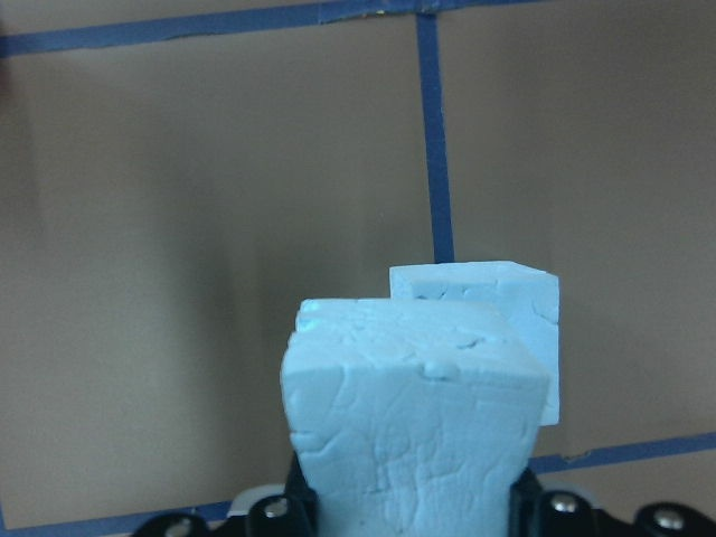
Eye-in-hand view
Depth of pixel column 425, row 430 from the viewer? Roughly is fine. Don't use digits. Twelve centimetres.
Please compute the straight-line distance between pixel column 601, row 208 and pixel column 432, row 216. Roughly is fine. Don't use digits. Nine centimetres.
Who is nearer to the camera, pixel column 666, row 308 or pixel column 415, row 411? Pixel column 415, row 411.
